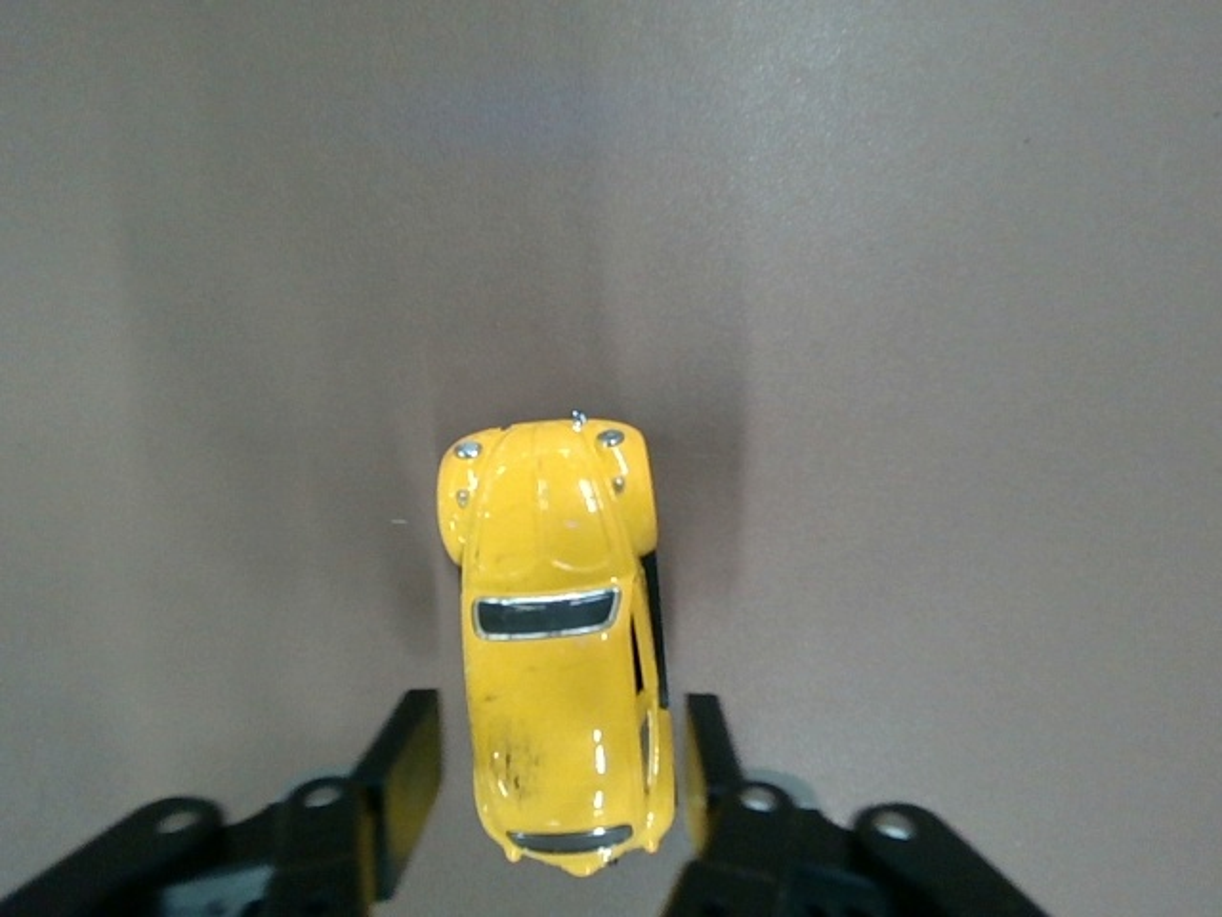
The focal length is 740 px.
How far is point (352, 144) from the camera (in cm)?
16.9
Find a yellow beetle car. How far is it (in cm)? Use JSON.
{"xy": [545, 501], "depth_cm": 15.1}
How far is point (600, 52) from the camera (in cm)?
16.5
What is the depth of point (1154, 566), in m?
0.175
